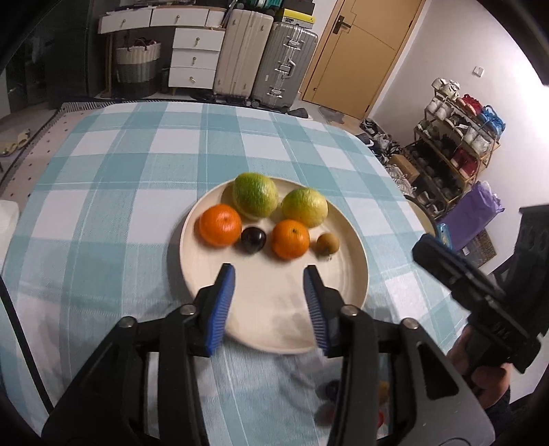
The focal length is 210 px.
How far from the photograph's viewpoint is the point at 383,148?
79.60 inches

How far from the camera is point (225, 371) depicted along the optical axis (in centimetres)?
15.1

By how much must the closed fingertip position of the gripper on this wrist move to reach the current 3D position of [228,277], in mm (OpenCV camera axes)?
(-21, -3, -28)

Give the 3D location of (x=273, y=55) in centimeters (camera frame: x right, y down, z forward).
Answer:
(2.9, -126.6, 132.9)

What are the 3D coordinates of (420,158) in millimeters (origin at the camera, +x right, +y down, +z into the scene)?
(1399, -523, 1546)

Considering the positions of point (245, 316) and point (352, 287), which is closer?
point (245, 316)

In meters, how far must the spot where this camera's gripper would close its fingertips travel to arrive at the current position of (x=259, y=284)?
0.10

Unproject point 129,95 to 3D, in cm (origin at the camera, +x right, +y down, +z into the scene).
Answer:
(-110.9, -94.4, 119.1)

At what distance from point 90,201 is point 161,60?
164.4cm

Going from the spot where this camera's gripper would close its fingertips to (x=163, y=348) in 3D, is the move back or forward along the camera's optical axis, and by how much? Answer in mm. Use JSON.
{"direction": "back", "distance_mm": 79}

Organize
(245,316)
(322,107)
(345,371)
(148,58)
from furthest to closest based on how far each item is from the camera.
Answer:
(322,107)
(148,58)
(245,316)
(345,371)

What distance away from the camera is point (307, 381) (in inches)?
6.38

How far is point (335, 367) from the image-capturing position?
178 millimetres

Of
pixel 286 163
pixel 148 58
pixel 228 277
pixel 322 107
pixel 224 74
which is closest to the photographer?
pixel 228 277

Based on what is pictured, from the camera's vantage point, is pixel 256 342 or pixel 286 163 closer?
pixel 256 342

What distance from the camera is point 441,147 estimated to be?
52.23 inches

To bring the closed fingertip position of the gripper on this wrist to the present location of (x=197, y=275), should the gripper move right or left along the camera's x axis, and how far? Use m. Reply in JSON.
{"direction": "left", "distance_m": 0.071}

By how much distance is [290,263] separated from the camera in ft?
0.80

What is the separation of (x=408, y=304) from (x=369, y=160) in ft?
1.27

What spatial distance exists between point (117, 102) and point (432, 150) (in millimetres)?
2800

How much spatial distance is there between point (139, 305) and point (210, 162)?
235 mm

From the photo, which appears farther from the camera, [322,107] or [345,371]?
[322,107]

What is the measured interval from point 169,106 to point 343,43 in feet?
8.11

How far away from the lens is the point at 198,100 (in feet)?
4.83

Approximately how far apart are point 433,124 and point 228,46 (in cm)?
196.8

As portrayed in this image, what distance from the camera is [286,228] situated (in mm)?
228

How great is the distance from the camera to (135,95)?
3.997 feet
